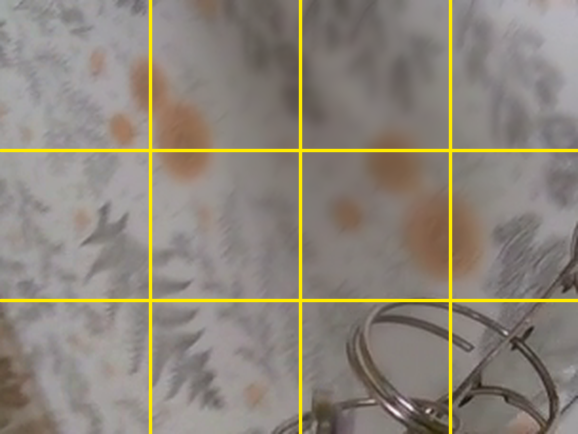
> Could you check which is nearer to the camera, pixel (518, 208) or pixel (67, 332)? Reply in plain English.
The nearer one is pixel (518, 208).
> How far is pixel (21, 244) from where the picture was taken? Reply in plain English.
About 57.3cm from the camera.
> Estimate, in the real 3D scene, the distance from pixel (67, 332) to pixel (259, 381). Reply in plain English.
About 19.3cm, straight-line.
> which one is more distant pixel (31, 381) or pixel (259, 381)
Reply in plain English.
My answer is pixel (31, 381).
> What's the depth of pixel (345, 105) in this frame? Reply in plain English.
Looks like 36.1cm.
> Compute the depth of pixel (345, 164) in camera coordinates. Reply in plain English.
The depth is 36.6cm.
